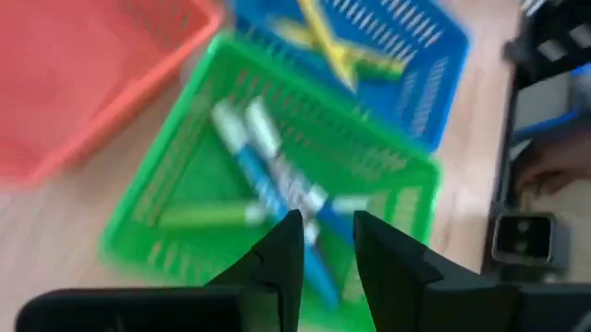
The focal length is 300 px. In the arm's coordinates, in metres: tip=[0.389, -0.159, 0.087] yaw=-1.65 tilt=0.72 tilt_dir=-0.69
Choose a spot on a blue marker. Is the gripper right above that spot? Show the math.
Blue marker: pixel (269, 197)
Spot straight below the gripper: (251, 228)
Error right in the image ≈ 0.003 m
Error up in the image ≈ 0.016 m
Image right, in the arm's axes = (cos(yaw), sin(yaw)) = (cos(-1.65), sin(-1.65)) = (-0.079, -0.997)
Image up, in the arm's axes = (-sin(yaw), cos(yaw)) = (0.997, -0.079)
Move = error right · image right + error up · image up = 0.003 · (-0.079, -0.997) + 0.016 · (0.997, -0.079) = (0.016, -0.004) m
New position = tip + move = (0.389, -0.159) + (0.016, -0.004) = (0.405, -0.163) m
Distance to move = √(0.016² + (-0.004)²) = 0.016 m
Lined up (within 0.02 m)? 0.016 < 0.02, so yes
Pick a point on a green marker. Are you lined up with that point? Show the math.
Green marker: pixel (204, 217)
Spot straight below the gripper: (251, 228)
Error right in the image ≈ -0.031 m
Error up in the image ≈ 0.006 m
Image right, in the arm's axes = (cos(yaw), sin(yaw)) = (cos(-1.65), sin(-1.65)) = (-0.079, -0.997)
Image up, in the arm's axes = (-sin(yaw), cos(yaw)) = (0.997, -0.079)
Move = error right · image right + error up · image up = -0.031 · (-0.079, -0.997) + 0.006 · (0.997, -0.079) = (0.008, 0.030) m
New position = tip + move = (0.389, -0.159) + (0.008, 0.030) = (0.397, -0.129) m
Distance to move = √(0.008² + 0.030²) = 0.031 m
Lined up (within 0.02 m)? 0.031 ≥ 0.02, so no
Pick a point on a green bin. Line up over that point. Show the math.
Green bin: pixel (388, 157)
Spot straight below the gripper: (251, 228)
Error right in the image ≈ 0.073 m
Error up in the image ≈ 0.043 m
Image right, in the arm's axes = (cos(yaw), sin(yaw)) = (cos(-1.65), sin(-1.65)) = (-0.079, -0.997)
Image up, in the arm's axes = (-sin(yaw), cos(yaw)) = (0.997, -0.079)
Move = error right · image right + error up · image up = 0.073 · (-0.079, -0.997) + 0.043 · (0.997, -0.079) = (0.037, -0.076) m
New position = tip + move = (0.389, -0.159) + (0.037, -0.076) = (0.426, -0.235) m
Distance to move = √(0.037² + (-0.076)²) = 0.085 m
Lined up to begin with (within 0.02 m)? 0.085 ≥ 0.02, so no
